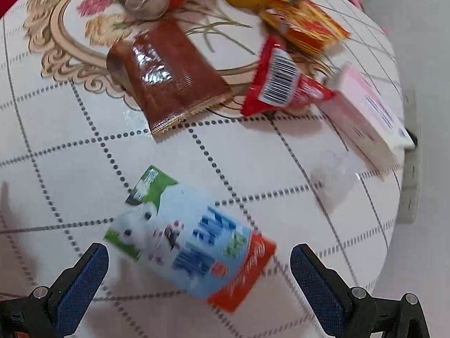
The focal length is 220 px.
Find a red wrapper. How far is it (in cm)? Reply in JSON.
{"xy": [282, 83], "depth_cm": 12.4}
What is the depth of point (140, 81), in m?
0.145
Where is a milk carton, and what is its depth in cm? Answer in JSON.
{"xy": [186, 243], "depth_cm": 13.8}
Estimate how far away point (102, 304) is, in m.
0.133
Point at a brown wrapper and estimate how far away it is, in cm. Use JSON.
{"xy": [165, 80], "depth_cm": 14.6}
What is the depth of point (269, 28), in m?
0.170
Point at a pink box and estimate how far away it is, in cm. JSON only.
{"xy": [368, 115], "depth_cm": 13.3}
